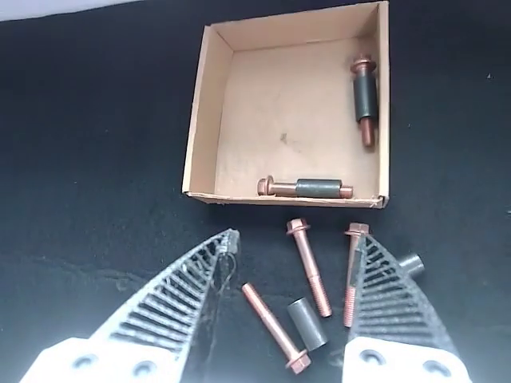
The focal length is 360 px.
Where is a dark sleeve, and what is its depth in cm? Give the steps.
Location: (307, 323)
Edge pixels: (297, 329), (318, 318)
Apparent size = √((318 - 297)² + (329 - 318)²) = 24 px
Real size ≈ 1.8 cm
Distance = focal length × real size / apparent size = 360 × 1.8 / 24 = 27.0 cm
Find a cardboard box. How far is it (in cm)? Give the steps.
Location: (200, 112)
Edge pixels: (193, 100), (389, 105)
Apparent size = √((389 - 193)² + (105 - 100)²) = 196 px
Real size ≈ 15.4 cm
Distance = focal length × real size / apparent size = 360 × 15.4 / 196 = 28.3 cm
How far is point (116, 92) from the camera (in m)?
0.405
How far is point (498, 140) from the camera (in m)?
0.262
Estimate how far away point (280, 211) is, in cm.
30.8
